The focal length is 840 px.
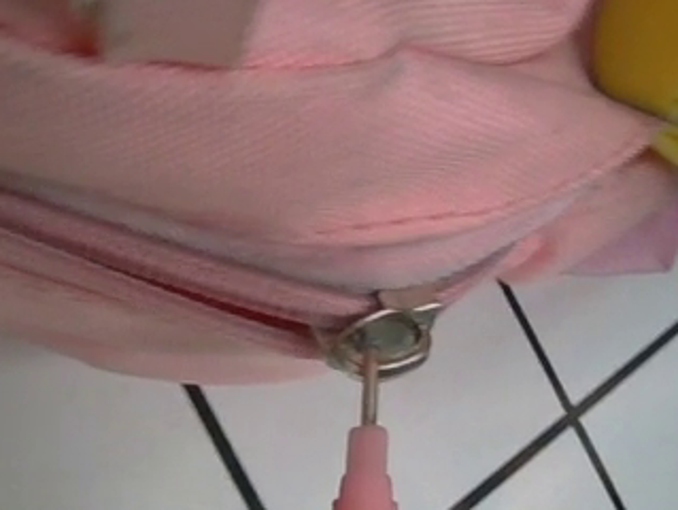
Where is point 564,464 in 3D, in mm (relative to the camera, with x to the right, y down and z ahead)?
(63, 59, 233)

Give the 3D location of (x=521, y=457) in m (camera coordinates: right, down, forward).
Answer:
(0.049, 0.055, 0.225)

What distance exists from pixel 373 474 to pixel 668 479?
0.682 feet

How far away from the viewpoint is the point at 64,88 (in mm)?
81

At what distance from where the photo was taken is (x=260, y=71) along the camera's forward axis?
0.275 feet

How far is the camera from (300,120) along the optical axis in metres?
0.085

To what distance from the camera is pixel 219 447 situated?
18.1cm

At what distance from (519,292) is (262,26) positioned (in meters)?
0.176

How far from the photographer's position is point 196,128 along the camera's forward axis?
83 mm

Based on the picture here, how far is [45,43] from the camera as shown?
0.265 ft

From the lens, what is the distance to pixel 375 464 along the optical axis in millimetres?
78

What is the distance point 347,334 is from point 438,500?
0.420 feet

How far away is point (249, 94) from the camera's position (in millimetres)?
83

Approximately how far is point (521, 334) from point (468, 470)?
0.148 feet

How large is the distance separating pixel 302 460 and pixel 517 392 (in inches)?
2.83

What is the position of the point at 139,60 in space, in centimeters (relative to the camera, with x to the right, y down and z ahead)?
(-1.9, -1.8, 8.1)

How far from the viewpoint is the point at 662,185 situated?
13.7cm

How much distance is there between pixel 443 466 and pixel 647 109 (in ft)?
0.386
